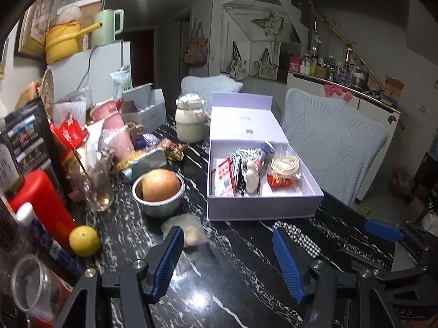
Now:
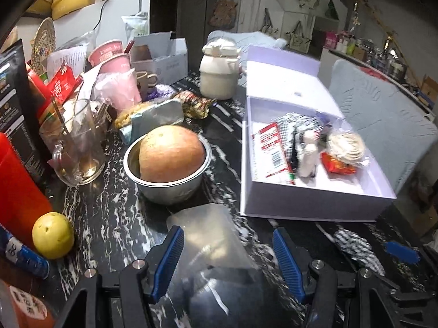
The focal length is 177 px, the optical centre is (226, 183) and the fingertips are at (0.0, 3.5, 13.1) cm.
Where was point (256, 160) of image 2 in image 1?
[215, 185]
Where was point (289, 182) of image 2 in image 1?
[234, 196]
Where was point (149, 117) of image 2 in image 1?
[143, 163]
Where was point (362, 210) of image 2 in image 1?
[298, 208]
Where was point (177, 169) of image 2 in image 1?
[164, 194]
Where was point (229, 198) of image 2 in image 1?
[199, 211]
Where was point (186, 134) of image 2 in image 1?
[168, 174]
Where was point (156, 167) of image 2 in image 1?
[152, 194]
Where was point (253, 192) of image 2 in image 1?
[212, 204]
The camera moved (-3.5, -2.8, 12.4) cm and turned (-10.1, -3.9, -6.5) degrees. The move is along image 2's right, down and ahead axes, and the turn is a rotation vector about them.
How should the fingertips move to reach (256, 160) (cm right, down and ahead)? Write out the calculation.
Match in image 1: (215, 185)
Lens distortion: small
Corrected for the turn = (215, 185) rotated by (10.1, 3.9, 6.5) degrees = (229, 153)
Parallax in x = 229 - 256 = -27 px
Pixels from centre = 229 - 226 = 3 px
Depth = (focal length · move right - pixels from centre · move ahead) / parallax = (177 · (-3.5) - 3 · 12.4) / (-27) = (-619.5 - 37.2) / (-27) = -656.7 / (-27) = 24.3 cm
Right of the camera = (x - centre x) · depth / focal length = (256 - 226) · 24.3 / 177 = 4.1 cm
Down from the camera = (y - centre y) · depth / focal length = (160 - 183) · 24.3 / 177 = -3.2 cm
From the fingertips = (right, down, depth) - fingertips = (4.1, -3.2, 24.3) - (0.0, 3.5, 13.1) = (4.1, -6.7, 11.2) cm
Would the fingertips close on that exact spot? no
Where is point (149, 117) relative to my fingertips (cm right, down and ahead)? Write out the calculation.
Match in image 1: (143, 163)
Lens distortion: too large to triangulate
Depth by eye ≈ 25.5 cm
Right of the camera ≈ -12.6 cm
Down from the camera ≈ -10.8 cm
From the fingertips = (right, down, depth) - fingertips = (-12.6, -10.8, 25.5) - (0.0, 3.5, 13.1) = (-12.6, -14.3, 12.4) cm
Would the fingertips close on that exact spot? no
